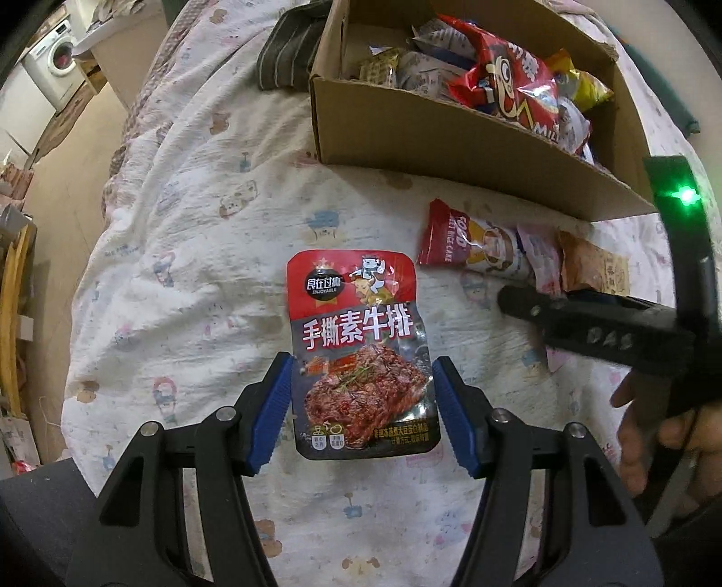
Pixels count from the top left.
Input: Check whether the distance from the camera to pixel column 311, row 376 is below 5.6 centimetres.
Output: no
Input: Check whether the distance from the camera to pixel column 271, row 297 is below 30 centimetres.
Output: yes
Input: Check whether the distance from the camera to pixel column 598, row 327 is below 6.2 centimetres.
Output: no
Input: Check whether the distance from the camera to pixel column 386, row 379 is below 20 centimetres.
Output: yes
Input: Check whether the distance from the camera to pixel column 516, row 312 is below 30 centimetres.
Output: yes
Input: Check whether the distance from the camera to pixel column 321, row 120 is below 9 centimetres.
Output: no
